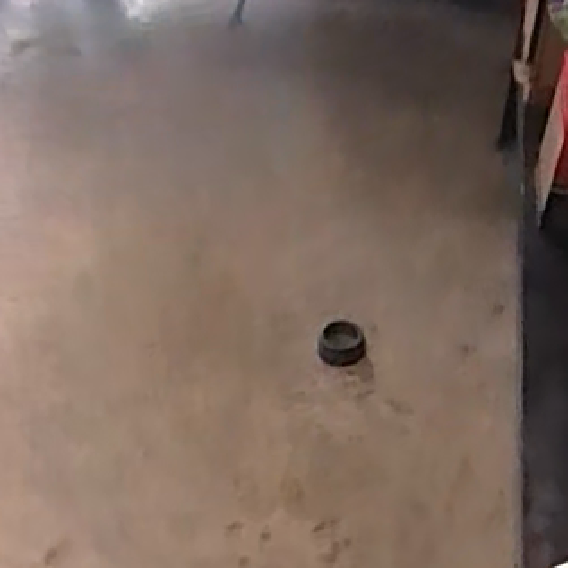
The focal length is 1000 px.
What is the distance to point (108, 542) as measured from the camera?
1763 millimetres

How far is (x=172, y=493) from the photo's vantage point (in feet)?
6.100

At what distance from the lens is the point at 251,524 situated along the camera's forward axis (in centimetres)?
178.1

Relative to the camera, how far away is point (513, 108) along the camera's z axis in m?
2.812

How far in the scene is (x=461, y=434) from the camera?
187.4 cm

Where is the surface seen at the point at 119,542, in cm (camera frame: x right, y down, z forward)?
(-30.0, 46.8, 176.5)

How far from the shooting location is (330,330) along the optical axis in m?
2.165

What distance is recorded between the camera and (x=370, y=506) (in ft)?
5.885

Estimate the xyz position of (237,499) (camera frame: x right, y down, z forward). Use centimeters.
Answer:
(-8.8, 40.3, 183.1)

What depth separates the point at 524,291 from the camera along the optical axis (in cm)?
206.6

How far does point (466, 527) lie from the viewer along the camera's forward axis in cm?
172.5
